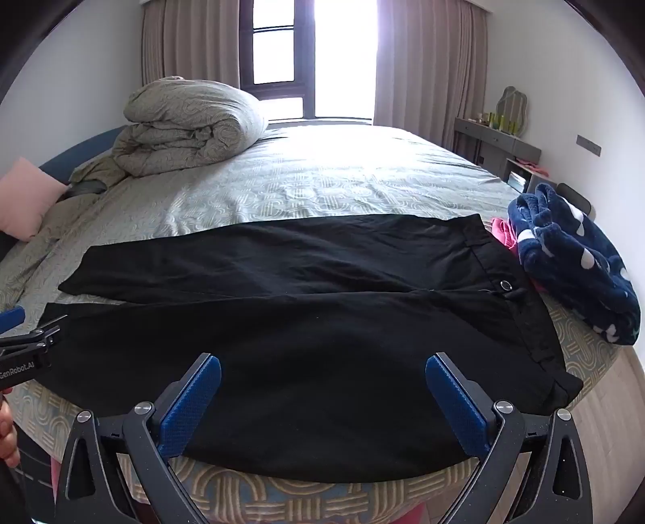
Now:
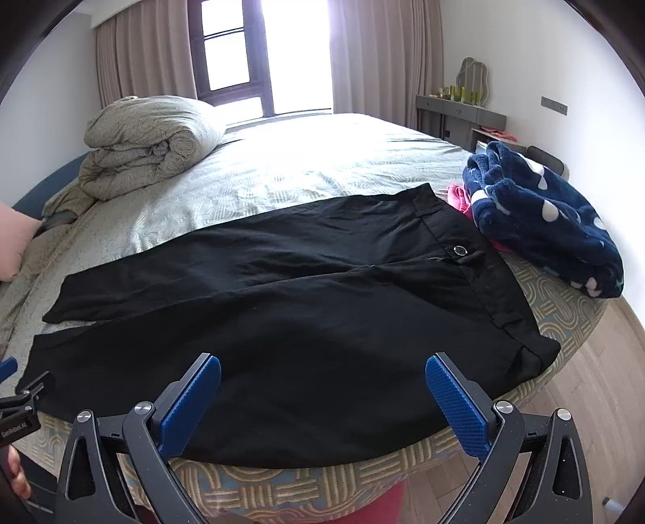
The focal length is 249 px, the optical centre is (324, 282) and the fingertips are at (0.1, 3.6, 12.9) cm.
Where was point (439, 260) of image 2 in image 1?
[489, 292]
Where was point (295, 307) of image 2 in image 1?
[355, 321]
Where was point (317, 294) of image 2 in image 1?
[379, 311]
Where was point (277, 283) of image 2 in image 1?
[339, 295]
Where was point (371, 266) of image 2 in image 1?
[431, 291]
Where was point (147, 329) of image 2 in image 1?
[185, 322]
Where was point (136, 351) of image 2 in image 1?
[170, 344]
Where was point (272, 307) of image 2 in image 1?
[332, 318]
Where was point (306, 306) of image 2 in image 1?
[368, 323]
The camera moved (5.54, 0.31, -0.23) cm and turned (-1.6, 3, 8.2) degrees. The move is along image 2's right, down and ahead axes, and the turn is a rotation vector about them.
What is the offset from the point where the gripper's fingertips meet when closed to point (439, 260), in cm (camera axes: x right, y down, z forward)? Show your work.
In image 1: (489, 292)
Lens distortion: too large to triangulate
Estimated depth ≈ 28.4 cm
Right of the camera ≈ 14.3 cm
Down from the camera ≈ -2.8 cm
Offset = (right, down, depth) - fingertips = (14.3, -2.8, 28.4) - (0.1, 3.6, 12.9) = (14.2, -6.4, 15.5) cm
Would the fingertips close on that exact spot? no
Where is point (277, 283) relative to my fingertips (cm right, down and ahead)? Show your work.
In image 1: (339, 295)
Lens distortion: small
With the camera's turn undone = (339, 295) rotated by (1.6, -3, -8.2) degrees = (327, 287)
Parallax in x = 327 - 277 = 50 px
Pixels from centre = 327 - 324 = 3 px
Depth = (focal length × move right - pixels from centre × move ahead) / parallax = (249 × 5.54 - 3 × (-0.23)) / 50 = (1379.46 - (-0.69)) / 50 = 1380.15 / 50 = 27.6 cm
Right of the camera = (x - centre x) × depth / focal length = (277 - 324) × 27.6 / 249 = -5.2 cm
Down from the camera = (y - centre y) × depth / focal length = (283 - 282) × 27.6 / 249 = 0.1 cm
Offset = (right, down, depth) - fingertips = (-5.2, 0.1, 27.6) - (0.1, 3.6, 12.9) = (-5.3, -3.5, 14.7) cm
Would the fingertips close on that exact spot? no
